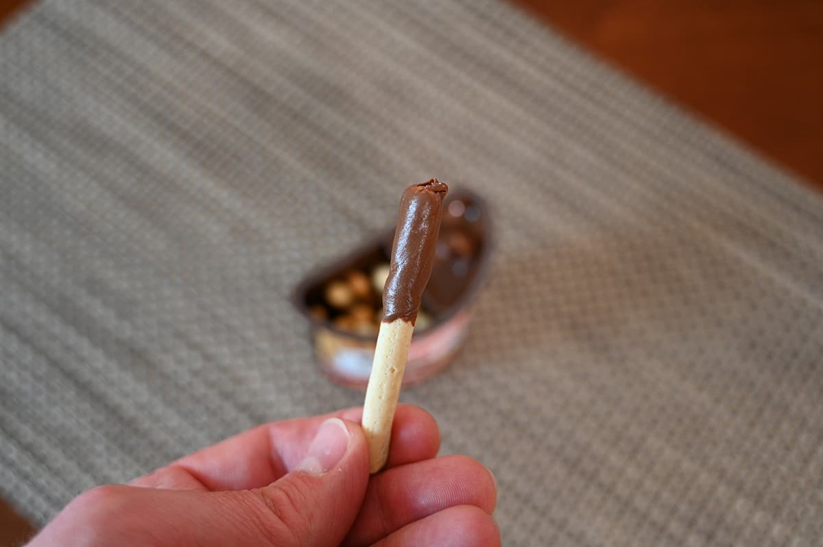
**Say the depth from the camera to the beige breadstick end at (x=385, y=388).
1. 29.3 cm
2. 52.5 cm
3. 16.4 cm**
1

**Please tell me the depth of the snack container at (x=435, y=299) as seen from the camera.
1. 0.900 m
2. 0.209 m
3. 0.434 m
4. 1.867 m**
3

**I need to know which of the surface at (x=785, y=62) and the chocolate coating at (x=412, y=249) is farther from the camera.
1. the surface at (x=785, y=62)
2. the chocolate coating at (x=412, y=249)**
1

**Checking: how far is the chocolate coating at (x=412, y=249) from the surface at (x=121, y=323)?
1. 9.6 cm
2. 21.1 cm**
2

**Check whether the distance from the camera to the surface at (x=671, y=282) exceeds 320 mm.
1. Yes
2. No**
1

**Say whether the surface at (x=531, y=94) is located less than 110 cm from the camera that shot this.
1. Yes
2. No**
1

